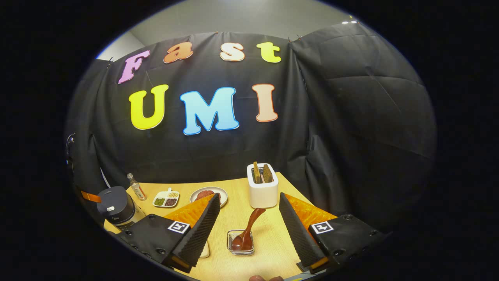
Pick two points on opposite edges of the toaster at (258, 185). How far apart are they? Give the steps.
True size ≈ 11.7 cm
Edges: (248, 186), (278, 184)
Apparent size = √((278 - 248)² + (186 - 184)²) = 30 px
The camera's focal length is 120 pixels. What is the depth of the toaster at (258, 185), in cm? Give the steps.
Depth = focal length · true size / apparent size = 120 · 11.7 / 30 = 46.8 cm
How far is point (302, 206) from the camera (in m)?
0.098
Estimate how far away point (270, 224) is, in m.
0.389
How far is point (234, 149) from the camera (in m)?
0.816
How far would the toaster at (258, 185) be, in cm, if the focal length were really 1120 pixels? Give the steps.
Depth = focal length · true size / apparent size = 1120 · 11.7 / 30 = 436.8 cm
